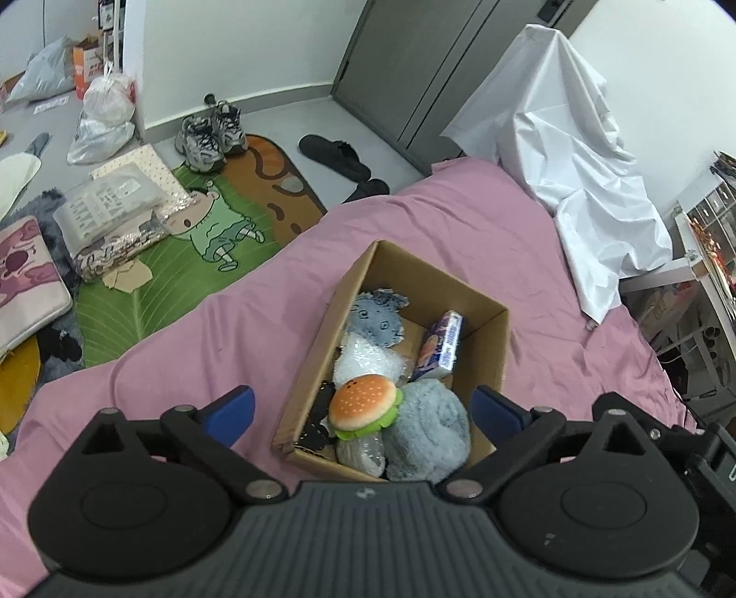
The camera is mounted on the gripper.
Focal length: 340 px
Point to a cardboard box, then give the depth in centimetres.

495,343, 30.5 centimeters

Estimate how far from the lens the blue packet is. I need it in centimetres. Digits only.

30.9

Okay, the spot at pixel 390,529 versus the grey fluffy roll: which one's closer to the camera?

spot at pixel 390,529

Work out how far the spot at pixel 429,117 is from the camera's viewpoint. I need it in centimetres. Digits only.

113.9

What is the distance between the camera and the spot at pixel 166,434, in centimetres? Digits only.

7.7

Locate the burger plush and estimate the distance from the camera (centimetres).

364,405, 24.5 centimeters

